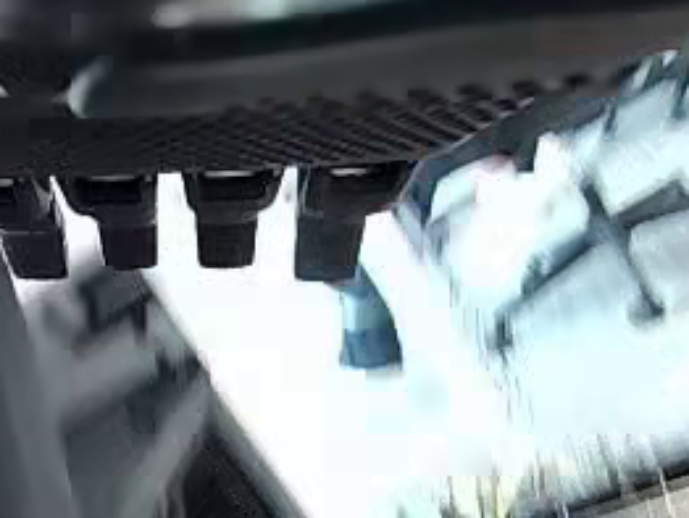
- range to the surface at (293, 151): 7 cm
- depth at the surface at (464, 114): 7 cm
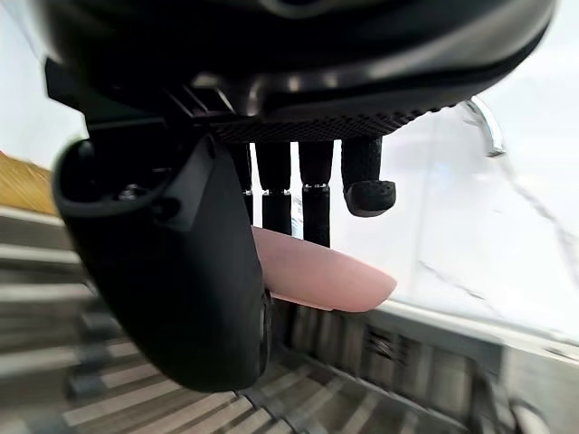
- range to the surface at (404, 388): 22 cm
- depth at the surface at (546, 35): 38 cm
